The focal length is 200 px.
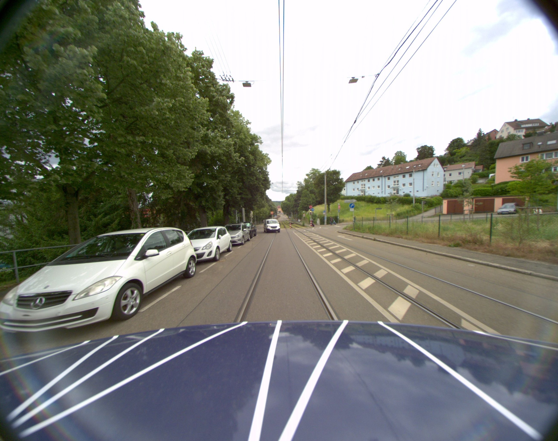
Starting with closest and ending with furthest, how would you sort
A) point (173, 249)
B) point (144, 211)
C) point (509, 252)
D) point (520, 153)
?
point (173, 249) < point (509, 252) < point (144, 211) < point (520, 153)

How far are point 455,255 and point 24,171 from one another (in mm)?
14088

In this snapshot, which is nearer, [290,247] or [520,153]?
[290,247]

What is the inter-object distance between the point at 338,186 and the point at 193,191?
146ft

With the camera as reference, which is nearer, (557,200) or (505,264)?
(505,264)

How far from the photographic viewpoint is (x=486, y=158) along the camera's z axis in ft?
246

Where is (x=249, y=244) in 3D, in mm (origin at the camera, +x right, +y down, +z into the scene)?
(-2310, 1625, 14793)

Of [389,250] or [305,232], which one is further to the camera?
[305,232]

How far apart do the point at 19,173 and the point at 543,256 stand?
49.1 feet

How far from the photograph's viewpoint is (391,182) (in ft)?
211

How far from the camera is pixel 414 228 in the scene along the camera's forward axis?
1432cm

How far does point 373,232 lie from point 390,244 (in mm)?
5956

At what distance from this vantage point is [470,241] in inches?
356

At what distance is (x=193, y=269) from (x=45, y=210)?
70.4ft

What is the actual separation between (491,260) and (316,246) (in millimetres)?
7134

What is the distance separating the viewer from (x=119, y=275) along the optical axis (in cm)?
348

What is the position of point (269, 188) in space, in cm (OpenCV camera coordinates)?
(-141, -441, 2504)

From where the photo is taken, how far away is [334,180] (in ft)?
179

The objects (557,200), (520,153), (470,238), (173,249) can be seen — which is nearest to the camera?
(173,249)

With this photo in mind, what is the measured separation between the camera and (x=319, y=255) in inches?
348

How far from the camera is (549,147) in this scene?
37.6 metres

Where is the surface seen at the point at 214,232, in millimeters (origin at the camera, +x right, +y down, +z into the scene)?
(-3147, 479, 9341)

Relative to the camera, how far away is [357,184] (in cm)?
7672
